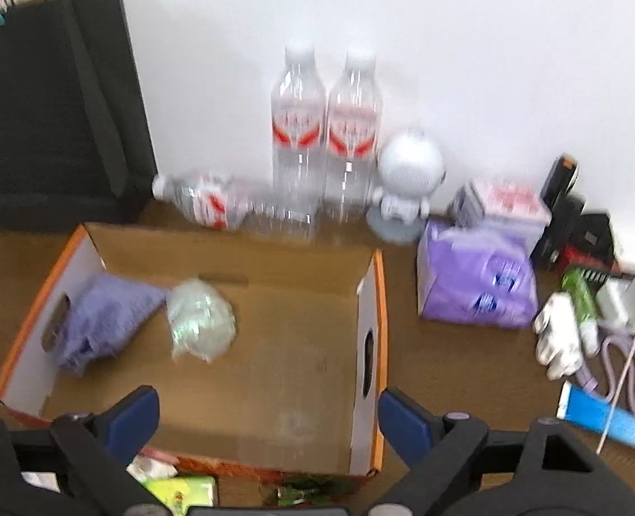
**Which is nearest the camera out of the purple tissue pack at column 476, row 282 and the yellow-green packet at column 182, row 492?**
The yellow-green packet.

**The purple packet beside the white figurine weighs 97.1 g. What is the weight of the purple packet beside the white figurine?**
The purple packet weighs 97.1 g.

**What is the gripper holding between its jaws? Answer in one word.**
Nothing

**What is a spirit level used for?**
A spirit level is used to check whether a surface is exactly horizontal or vertical.

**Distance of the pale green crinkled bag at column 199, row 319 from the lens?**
Approx. 37 centimetres.

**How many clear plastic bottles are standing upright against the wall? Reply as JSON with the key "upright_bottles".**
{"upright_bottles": 2}

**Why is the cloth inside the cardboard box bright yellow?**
It's purple, not yellow.

